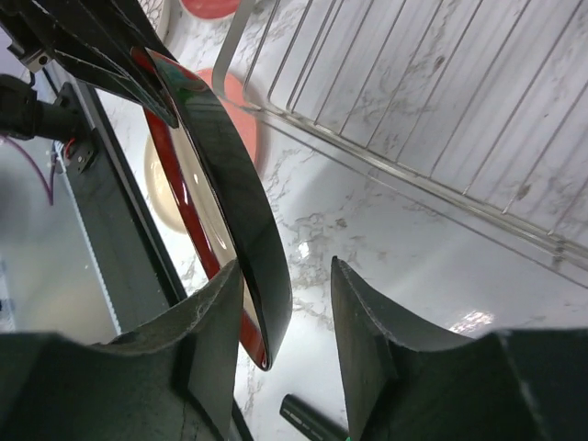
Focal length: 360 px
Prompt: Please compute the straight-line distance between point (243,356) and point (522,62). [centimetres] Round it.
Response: 38 centimetres

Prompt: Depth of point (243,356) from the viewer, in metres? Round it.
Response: 0.40 metres

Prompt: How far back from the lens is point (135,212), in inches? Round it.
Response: 22 inches

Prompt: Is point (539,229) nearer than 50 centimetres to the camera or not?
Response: yes

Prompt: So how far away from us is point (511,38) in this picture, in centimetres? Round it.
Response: 27 centimetres

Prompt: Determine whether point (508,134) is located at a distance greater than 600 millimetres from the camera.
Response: no

